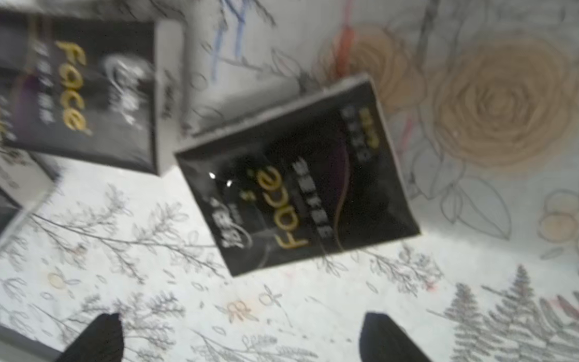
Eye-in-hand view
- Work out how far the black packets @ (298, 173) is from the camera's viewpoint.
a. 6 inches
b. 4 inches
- b
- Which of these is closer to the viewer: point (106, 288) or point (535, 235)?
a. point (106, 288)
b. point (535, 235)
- b
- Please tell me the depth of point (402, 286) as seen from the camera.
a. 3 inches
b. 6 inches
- b
